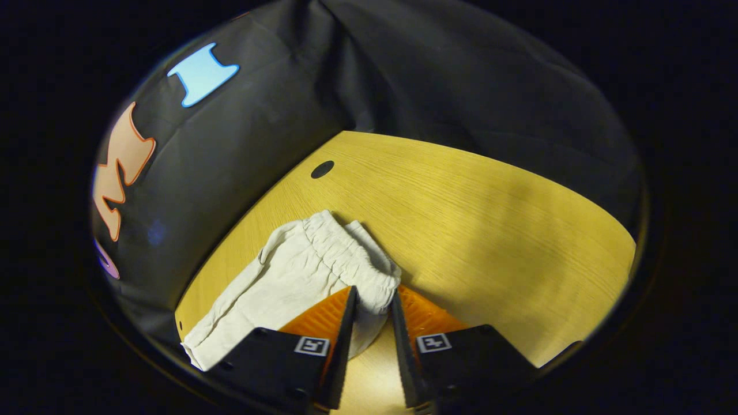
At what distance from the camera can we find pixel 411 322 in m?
0.082

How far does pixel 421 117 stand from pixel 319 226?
1.473 ft

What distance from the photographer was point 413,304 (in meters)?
0.101

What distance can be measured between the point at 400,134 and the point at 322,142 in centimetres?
24.4

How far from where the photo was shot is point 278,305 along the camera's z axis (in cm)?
15.4

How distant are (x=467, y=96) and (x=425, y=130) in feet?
0.603

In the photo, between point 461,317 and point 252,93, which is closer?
point 461,317

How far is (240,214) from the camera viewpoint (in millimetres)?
386

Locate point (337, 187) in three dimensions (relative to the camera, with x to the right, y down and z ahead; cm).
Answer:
(-5.1, -4.4, 28.3)

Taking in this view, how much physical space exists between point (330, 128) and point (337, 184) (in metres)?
0.249

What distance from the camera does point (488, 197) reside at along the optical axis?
16.1cm

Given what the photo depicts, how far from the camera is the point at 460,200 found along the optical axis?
6.91 inches

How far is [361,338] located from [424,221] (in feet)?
0.440

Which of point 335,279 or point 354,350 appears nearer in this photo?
point 354,350

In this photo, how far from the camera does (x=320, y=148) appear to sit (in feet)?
1.403

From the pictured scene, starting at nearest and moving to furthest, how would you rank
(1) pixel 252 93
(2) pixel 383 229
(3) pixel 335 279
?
(3) pixel 335 279 < (2) pixel 383 229 < (1) pixel 252 93

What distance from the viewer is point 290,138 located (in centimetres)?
37.9

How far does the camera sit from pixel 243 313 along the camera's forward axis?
0.152 metres

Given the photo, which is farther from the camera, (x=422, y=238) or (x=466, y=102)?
(x=466, y=102)

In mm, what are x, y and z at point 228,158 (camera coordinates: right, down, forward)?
(-311, -134, 302)

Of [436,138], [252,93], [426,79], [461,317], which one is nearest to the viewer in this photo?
[461,317]

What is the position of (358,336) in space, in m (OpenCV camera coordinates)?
(-0.009, 0.106, 0.110)

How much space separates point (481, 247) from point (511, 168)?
0.406ft
